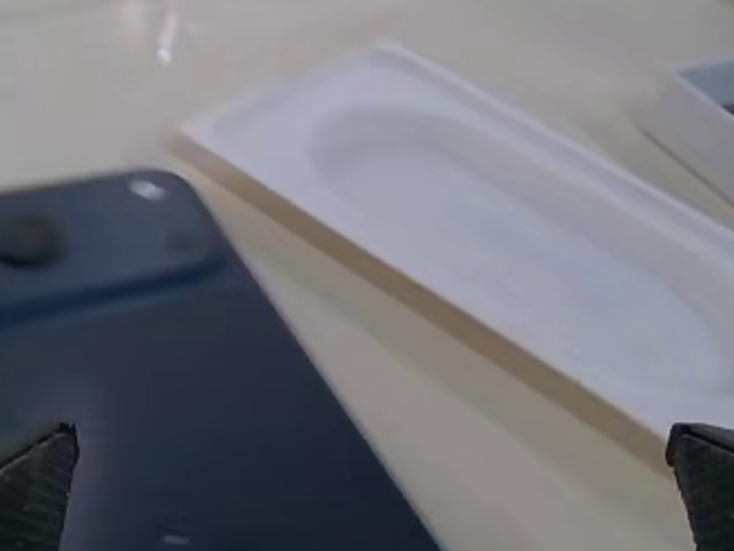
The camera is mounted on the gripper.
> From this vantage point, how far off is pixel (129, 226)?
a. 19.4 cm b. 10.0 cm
a. 19.4 cm
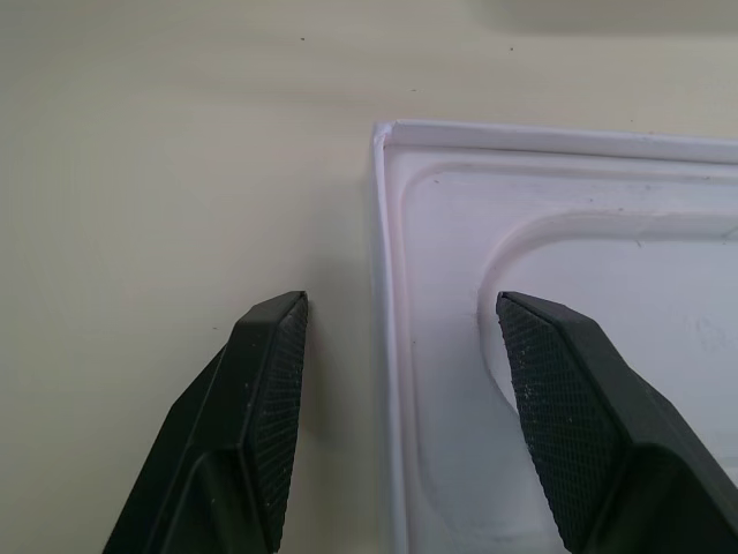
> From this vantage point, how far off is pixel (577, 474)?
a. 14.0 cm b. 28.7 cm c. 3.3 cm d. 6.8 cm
d. 6.8 cm
